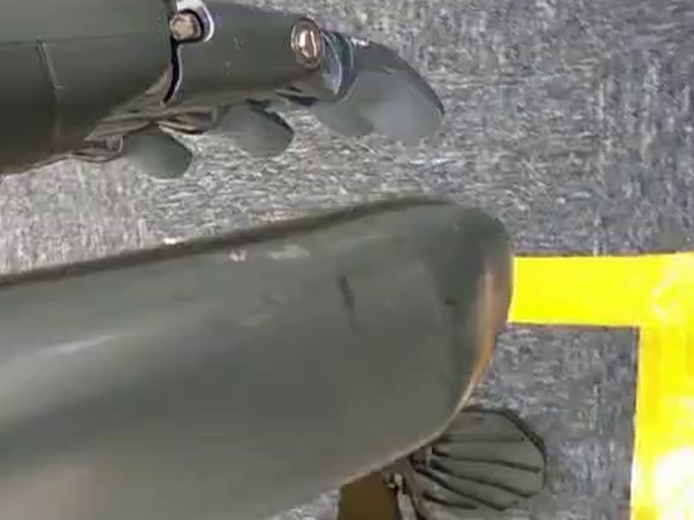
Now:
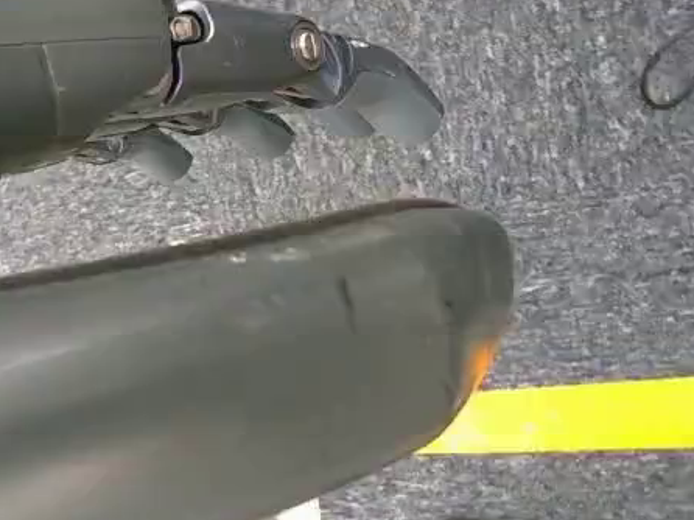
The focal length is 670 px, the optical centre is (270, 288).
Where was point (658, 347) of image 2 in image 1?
[547, 227]
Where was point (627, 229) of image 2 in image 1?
[537, 109]
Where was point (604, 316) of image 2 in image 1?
[503, 193]
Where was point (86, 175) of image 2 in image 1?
hidden
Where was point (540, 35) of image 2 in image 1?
out of view
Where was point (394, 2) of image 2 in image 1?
out of view
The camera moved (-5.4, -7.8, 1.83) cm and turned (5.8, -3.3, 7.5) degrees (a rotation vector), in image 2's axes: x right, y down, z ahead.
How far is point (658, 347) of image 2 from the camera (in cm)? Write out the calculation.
Same point in image 1: (547, 227)
Lens distortion: small
Corrected for the turn = (547, 227) rotated by (-5.8, 3.3, -7.5) degrees = (585, 255)
Parallax in y = 255 - 347 = -92 px
Pixels from centre = 255 - 288 = -33 px
Depth = (focal length * move down - pixels from centre * move ahead) / parallax = (670 * (-7.8) - (-33) * 1.83) / (-92) = (-5226 - (-60.39)) / (-92) = -5165.61 / (-92) = 56.1 cm
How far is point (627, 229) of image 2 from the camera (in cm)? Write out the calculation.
Same point in image 1: (537, 109)
Lens distortion: small
Corrected for the turn = (537, 109) rotated by (-5.8, 3.3, -7.5) degrees = (554, 141)
Parallax in y = 141 - 229 = -88 px
Pixels from centre = 141 - 288 = -147 px
Depth = (focal length * move down - pixels from centre * move ahead) / parallax = (670 * (-7.8) - (-147) * 1.83) / (-88) = (-5226 - (-269.01)) / (-88) = -4956.99 / (-88) = 56.3 cm
